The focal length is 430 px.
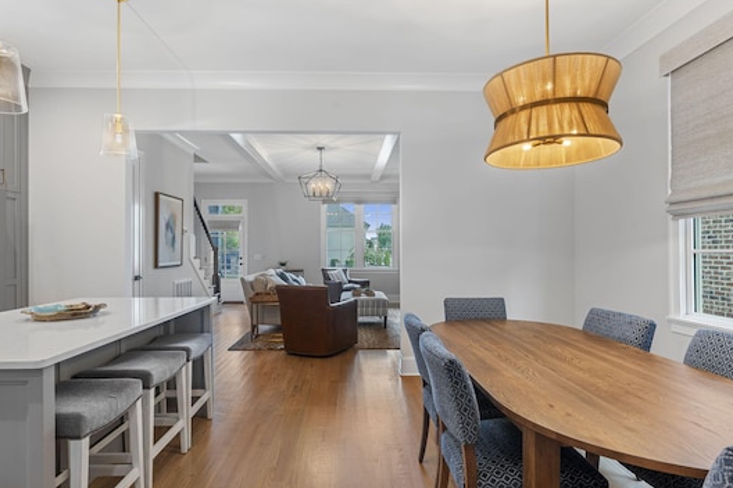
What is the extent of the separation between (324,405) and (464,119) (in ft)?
9.37

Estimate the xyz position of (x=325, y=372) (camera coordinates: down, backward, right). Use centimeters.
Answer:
(126, -423, -40)

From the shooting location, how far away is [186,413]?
8.42 feet

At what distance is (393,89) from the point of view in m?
4.08

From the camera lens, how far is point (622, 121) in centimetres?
344

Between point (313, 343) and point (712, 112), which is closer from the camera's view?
point (712, 112)

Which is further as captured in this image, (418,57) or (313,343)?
(313,343)

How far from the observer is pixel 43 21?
3057 mm

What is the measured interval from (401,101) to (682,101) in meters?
2.18

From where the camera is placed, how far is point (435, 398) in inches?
71.1

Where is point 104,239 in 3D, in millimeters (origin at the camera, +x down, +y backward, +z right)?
(-45, -3925, -2407)

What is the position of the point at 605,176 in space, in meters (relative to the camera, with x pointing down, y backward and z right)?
(-0.57, -3.65, 2.01)

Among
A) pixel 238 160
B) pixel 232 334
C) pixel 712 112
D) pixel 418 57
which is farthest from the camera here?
pixel 238 160

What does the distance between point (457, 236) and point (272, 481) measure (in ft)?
8.75

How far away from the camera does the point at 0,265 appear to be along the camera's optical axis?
131 inches

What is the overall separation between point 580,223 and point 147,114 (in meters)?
4.15

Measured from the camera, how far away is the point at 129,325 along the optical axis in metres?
2.02

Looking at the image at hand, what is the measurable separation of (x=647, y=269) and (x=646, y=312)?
31 cm

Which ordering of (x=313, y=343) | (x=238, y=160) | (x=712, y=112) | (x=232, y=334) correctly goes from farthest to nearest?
(x=238, y=160)
(x=232, y=334)
(x=313, y=343)
(x=712, y=112)

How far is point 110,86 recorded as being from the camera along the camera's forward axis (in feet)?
12.9

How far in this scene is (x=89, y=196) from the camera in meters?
3.92

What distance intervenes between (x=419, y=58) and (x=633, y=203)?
206 centimetres
